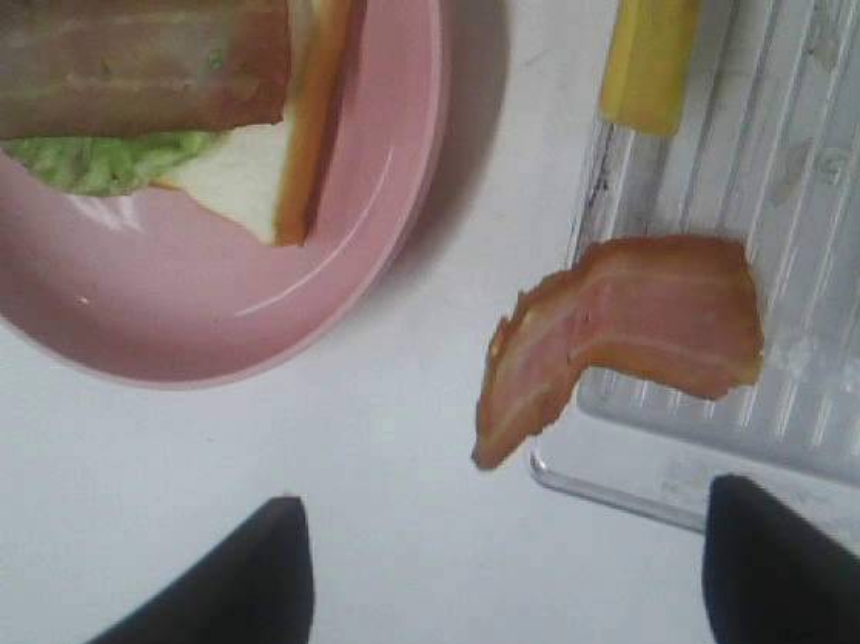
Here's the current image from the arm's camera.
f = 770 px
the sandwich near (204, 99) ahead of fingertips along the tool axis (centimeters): 14.7
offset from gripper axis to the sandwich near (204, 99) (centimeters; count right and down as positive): -8.5, -5.7
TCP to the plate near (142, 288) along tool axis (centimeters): 17.7
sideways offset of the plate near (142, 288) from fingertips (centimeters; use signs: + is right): -12.6
